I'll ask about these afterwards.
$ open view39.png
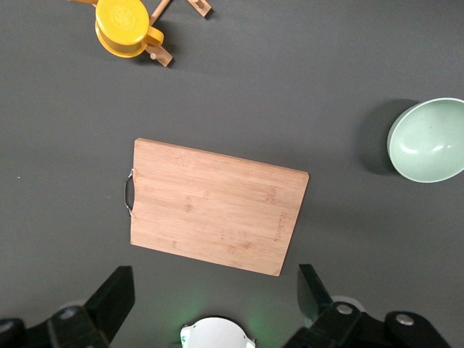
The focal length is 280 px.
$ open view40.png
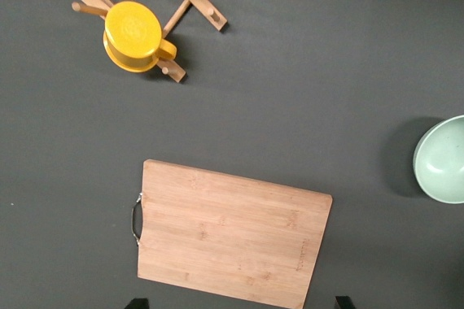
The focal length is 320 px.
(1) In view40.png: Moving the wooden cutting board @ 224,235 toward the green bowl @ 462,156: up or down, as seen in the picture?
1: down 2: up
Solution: 2
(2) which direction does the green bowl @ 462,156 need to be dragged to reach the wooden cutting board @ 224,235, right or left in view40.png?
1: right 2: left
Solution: 2
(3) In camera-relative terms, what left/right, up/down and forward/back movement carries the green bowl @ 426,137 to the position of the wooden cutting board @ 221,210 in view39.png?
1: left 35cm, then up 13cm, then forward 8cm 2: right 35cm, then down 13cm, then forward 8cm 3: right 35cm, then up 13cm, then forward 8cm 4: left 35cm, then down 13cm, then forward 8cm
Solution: 4
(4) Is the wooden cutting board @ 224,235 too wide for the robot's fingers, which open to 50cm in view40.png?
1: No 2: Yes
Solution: 1
